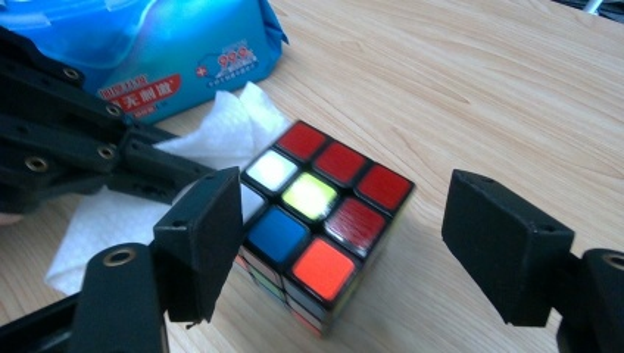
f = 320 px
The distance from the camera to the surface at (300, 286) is 9.7 cm.
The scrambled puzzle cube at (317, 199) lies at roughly 11.2 cm from the camera.
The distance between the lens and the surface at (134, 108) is 18.8 cm.
